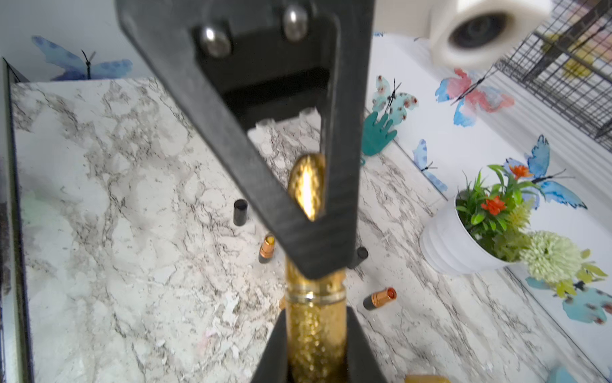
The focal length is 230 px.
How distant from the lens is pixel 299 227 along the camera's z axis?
0.059 meters

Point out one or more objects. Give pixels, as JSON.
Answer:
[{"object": "cap", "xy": [307, 188]}, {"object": "band", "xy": [313, 296]}]

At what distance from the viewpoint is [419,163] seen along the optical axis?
0.618m

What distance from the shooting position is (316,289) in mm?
67

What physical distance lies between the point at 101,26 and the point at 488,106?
0.794 meters

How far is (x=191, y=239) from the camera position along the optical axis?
1.084 feet

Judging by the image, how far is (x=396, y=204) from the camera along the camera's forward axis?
49.3 cm

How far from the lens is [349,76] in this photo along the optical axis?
2.25 inches

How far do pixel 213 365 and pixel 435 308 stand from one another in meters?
0.352

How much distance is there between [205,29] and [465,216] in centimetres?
42.7

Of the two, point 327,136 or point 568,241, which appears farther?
point 568,241

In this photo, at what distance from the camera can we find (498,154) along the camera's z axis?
0.476 m

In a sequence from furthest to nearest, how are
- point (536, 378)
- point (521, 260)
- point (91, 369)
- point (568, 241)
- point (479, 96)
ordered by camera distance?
point (479, 96) > point (536, 378) > point (521, 260) > point (568, 241) > point (91, 369)

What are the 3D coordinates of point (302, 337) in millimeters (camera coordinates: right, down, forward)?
(-1, 41, 67)

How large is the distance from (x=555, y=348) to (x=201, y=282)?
0.637 m

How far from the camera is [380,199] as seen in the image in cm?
48.7

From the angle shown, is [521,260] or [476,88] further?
[476,88]

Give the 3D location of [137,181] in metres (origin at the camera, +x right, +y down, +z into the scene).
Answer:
(-0.261, -0.014, 0.354)
